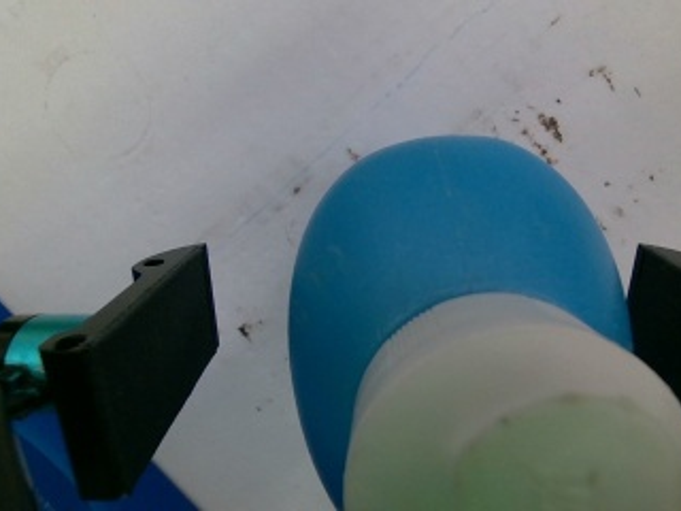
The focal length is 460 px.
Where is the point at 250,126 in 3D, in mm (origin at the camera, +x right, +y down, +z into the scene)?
(-42, -61, 223)

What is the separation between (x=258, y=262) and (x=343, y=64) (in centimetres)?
10.3

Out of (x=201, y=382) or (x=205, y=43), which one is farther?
(x=201, y=382)

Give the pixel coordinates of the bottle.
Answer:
(437,245)

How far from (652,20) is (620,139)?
0.178ft

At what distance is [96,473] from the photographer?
7.2cm

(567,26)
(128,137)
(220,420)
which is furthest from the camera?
(220,420)

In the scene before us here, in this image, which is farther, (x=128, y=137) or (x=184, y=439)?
(x=184, y=439)

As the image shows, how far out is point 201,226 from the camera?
0.23 metres

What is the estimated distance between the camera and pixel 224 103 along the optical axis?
222mm

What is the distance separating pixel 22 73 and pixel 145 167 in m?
0.07

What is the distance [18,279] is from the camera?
0.24m

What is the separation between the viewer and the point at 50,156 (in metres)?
0.23

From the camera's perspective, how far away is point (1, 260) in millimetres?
241

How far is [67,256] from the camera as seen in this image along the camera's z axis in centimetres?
23.8

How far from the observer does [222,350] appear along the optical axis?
0.24 meters

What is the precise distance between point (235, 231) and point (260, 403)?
0.298ft

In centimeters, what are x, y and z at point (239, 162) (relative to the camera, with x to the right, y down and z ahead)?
(-4.8, -4.4, 22.6)
